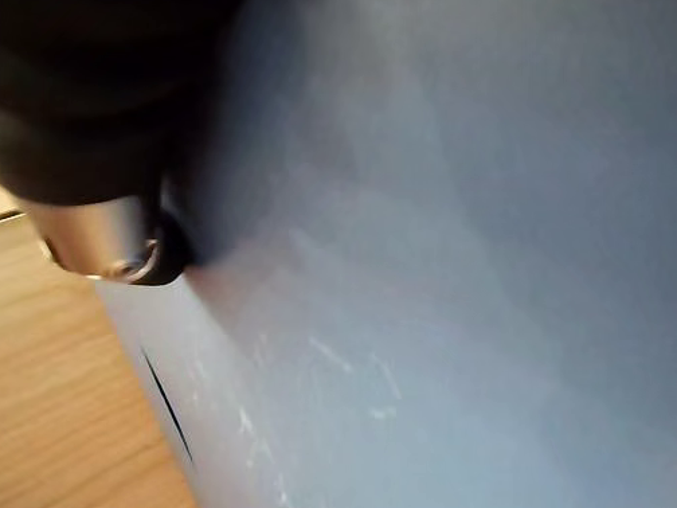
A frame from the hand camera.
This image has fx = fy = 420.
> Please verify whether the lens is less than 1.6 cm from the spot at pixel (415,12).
No
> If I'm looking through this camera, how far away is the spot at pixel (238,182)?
Around 7.6 cm
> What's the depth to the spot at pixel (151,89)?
Around 6.1 cm
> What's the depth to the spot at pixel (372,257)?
Around 5.6 cm
